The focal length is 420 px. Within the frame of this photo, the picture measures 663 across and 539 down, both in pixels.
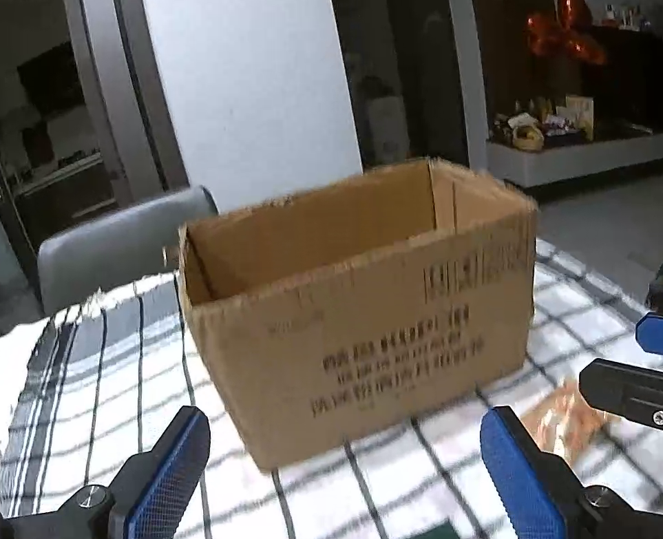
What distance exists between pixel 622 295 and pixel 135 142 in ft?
4.823

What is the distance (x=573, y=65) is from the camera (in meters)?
2.121

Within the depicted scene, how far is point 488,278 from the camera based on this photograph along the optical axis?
261 millimetres

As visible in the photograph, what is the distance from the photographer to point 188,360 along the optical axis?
1.410 feet

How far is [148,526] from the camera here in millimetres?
70

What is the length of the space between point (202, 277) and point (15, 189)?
355.1 cm

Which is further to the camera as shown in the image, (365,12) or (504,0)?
(365,12)

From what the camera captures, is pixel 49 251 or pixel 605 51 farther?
pixel 605 51

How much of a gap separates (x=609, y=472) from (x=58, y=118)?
3894mm

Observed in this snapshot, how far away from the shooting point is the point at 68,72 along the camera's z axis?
268.5cm

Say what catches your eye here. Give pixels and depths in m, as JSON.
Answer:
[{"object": "open cardboard box", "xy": [371, 308], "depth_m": 0.242}, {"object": "orange packet", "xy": [567, 418], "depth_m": 0.232}, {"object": "checked tablecloth", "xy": [240, 521], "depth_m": 0.250}]

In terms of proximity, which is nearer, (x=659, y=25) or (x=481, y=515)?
(x=481, y=515)

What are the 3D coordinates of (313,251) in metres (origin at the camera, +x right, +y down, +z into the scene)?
(-0.016, -0.016, 0.375)

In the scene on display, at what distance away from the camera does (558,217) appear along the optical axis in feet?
7.036

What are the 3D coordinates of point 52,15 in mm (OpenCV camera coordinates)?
(-2237, -2086, 2389)

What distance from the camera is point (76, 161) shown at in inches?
113.66

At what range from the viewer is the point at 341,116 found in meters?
1.387

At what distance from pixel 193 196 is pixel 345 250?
413mm
